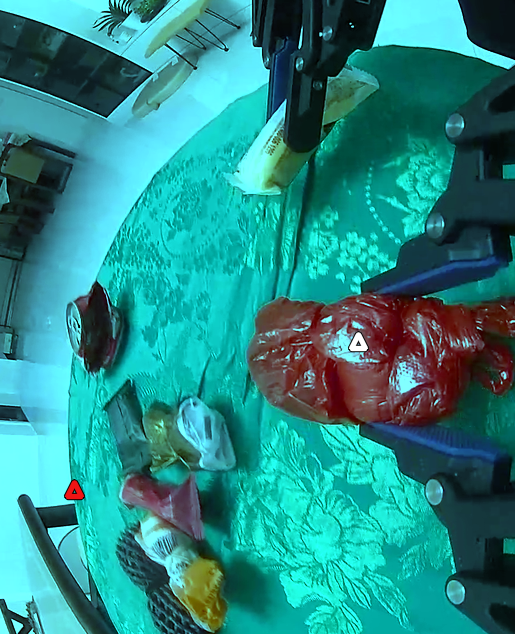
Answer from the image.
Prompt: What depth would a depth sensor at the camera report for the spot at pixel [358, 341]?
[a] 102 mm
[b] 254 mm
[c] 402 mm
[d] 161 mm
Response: [a] 102 mm

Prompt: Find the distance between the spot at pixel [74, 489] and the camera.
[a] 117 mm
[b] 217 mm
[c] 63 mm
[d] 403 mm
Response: [d] 403 mm

